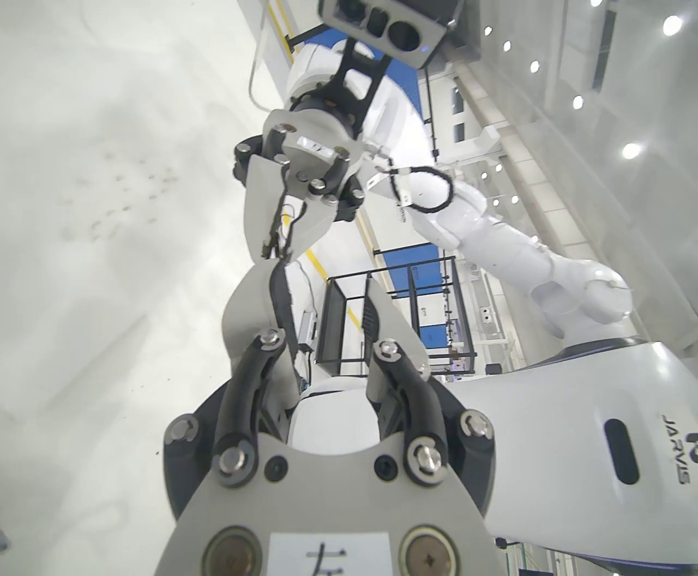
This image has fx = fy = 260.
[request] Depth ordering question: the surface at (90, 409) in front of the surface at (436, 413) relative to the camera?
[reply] No
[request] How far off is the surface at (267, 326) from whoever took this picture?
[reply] 93 mm
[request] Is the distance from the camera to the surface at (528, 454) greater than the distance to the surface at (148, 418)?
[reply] Yes
